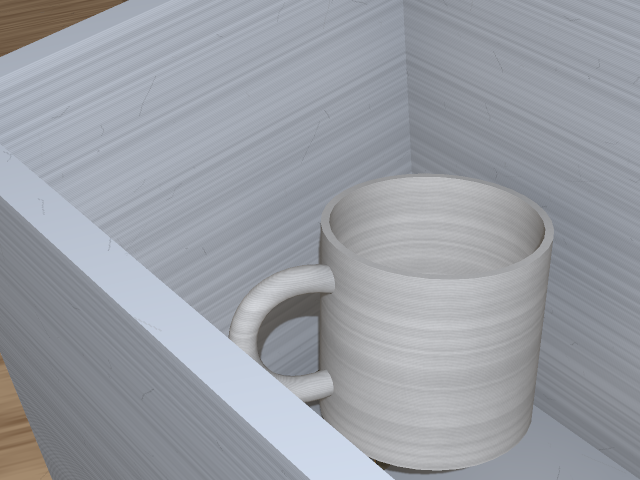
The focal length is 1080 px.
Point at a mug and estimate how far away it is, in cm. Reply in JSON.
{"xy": [421, 332], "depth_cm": 35.6}
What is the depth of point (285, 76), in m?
0.397
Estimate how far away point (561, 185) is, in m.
0.399
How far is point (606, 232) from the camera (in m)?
0.392
